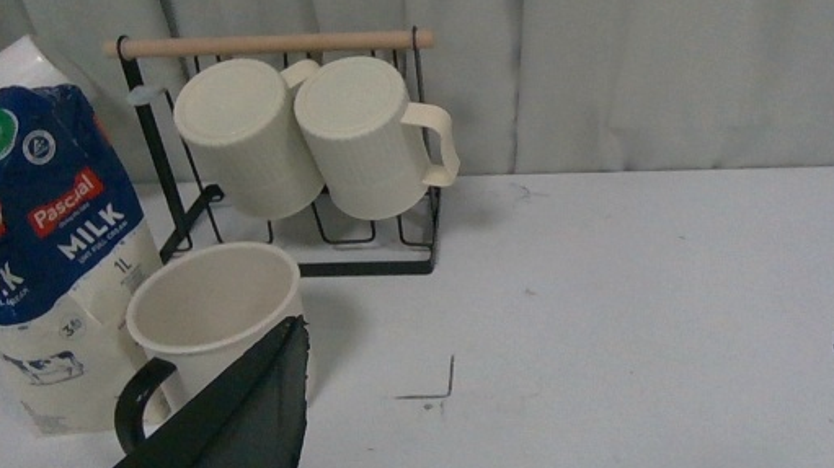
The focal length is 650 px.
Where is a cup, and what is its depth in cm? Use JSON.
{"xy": [209, 315], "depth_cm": 42.1}
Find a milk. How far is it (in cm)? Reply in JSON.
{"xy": [49, 248], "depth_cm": 32.8}
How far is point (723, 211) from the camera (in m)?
0.585
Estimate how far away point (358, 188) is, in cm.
45.5
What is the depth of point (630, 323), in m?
0.466
